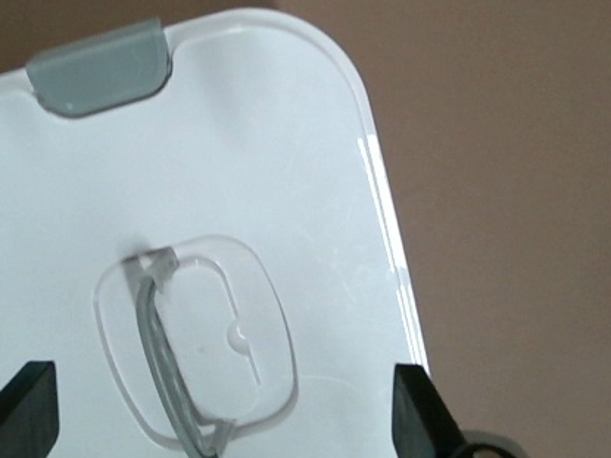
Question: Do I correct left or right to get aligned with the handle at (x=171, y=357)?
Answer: Left

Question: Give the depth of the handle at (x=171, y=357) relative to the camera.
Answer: 298 millimetres

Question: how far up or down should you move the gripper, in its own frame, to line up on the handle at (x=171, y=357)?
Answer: Down: 43 millimetres

